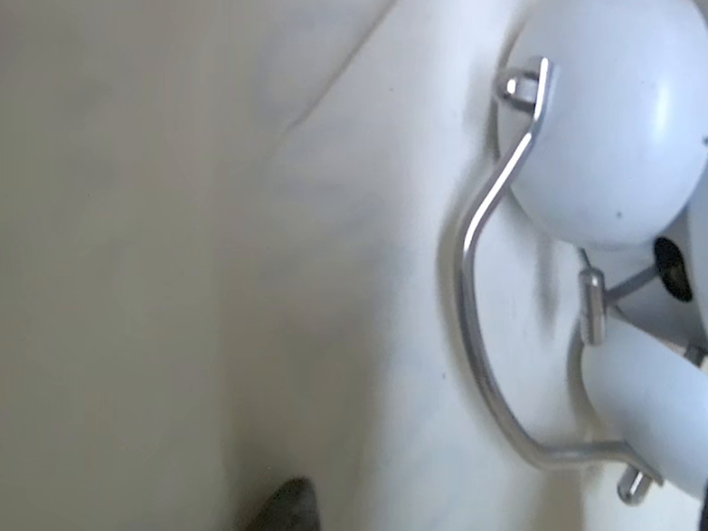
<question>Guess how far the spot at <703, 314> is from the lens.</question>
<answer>Approx. 105 mm.</answer>
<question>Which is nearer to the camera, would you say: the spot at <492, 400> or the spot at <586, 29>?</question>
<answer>The spot at <586, 29>.</answer>
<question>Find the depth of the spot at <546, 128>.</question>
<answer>Approx. 99 mm.</answer>
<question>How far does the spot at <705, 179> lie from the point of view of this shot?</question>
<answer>Approx. 94 mm.</answer>
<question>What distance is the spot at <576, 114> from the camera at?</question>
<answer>Approx. 95 mm.</answer>
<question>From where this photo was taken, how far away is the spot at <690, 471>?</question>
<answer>Approx. 111 mm.</answer>
